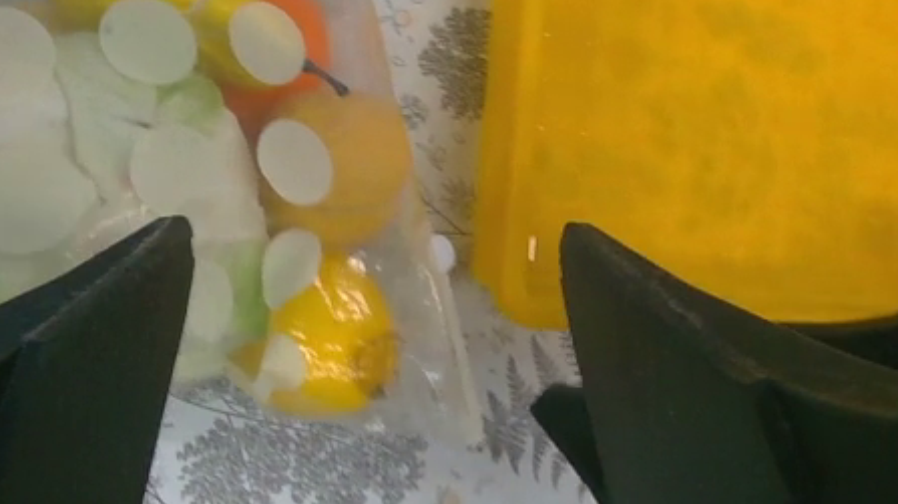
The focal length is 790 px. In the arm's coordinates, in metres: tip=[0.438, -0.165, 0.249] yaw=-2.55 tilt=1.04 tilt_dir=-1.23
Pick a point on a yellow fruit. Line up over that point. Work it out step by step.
Yellow fruit: pixel (338, 320)
Where the gripper would land: (251, 237)
Gap right in the picture ≈ 0.039 m
Gap up in the picture ≈ -0.028 m
Picture right, in the arm's axes = (cos(yaw), sin(yaw)) = (cos(-2.55), sin(-2.55)) = (-0.830, -0.558)
Picture up, in the arm's axes = (-sin(yaw), cos(yaw)) = (0.558, -0.830)
Move = gap right · picture right + gap up · picture up = 0.039 · (-0.830, -0.558) + (-0.028) · (0.558, -0.830) = (-0.048, 0.001) m
New position = tip + move = (0.438, -0.165) + (-0.048, 0.001) = (0.390, -0.164) m
Distance to move = √((-0.048)² + 0.001²) = 0.048 m
Lined up before the move (within 0.02 m)? 0.048 ≥ 0.02, so no
